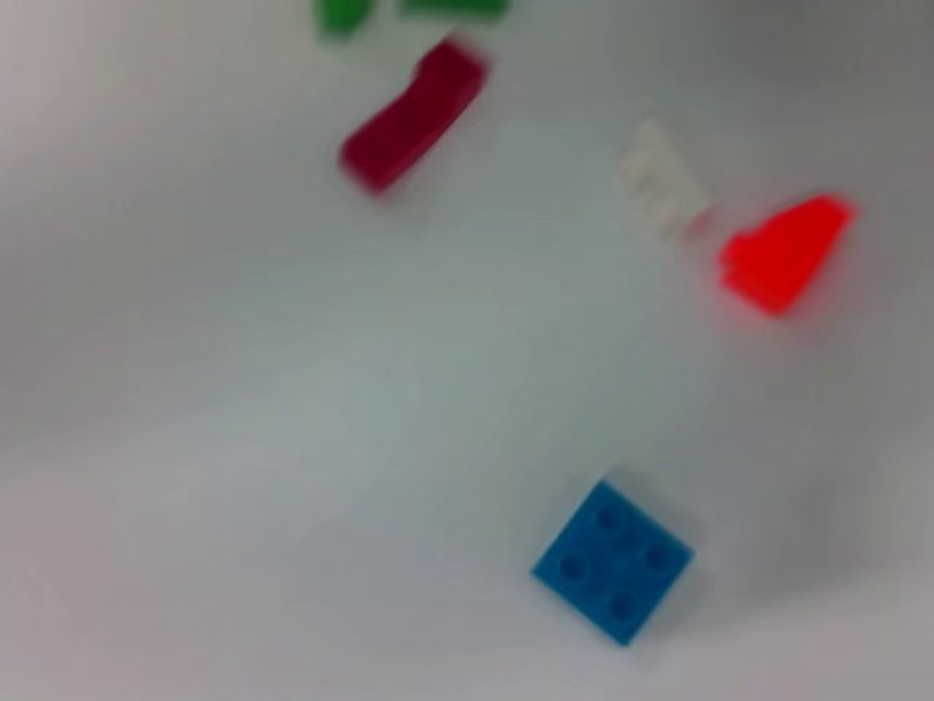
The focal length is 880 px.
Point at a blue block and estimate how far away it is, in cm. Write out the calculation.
Pixel: (613, 562)
Edges: (566, 524), (662, 601)
Size in pixels = sqrt((662 - 566)**2 + (601 - 524)**2) = 123 px
Real size ~ 3.1 cm
Depth = focal length * real size / size in pixels = 880 * 3.1 / 123 = 22.2 cm
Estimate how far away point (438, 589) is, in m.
0.240
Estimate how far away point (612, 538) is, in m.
0.233
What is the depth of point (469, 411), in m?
0.249
